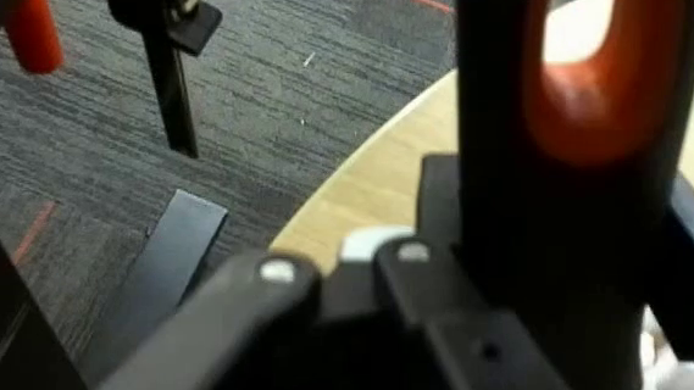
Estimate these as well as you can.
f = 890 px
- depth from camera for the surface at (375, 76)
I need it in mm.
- 1377 millimeters
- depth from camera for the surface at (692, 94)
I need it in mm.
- 119 millimeters
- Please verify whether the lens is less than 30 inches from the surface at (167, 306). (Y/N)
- N
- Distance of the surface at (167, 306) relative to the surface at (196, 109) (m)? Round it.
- 0.31 meters
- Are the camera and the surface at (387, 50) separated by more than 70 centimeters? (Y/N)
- Y
